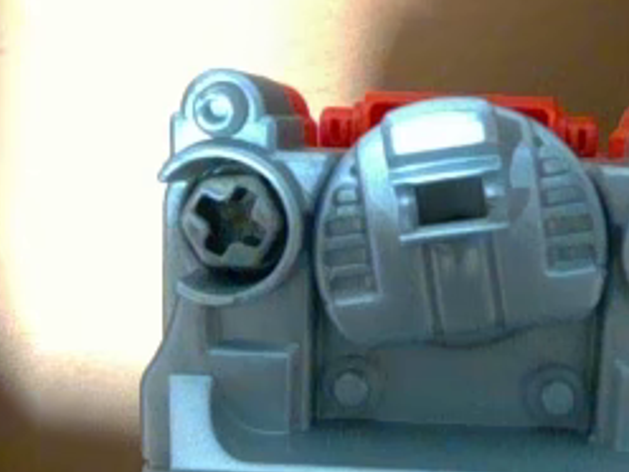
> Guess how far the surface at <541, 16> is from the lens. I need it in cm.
16.5 cm.
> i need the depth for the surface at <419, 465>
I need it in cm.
6.6 cm.
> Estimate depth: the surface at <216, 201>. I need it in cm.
7.2 cm.
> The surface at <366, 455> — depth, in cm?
6.8 cm.
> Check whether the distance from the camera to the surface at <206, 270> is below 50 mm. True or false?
False.
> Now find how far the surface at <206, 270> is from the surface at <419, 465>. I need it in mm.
25 mm.
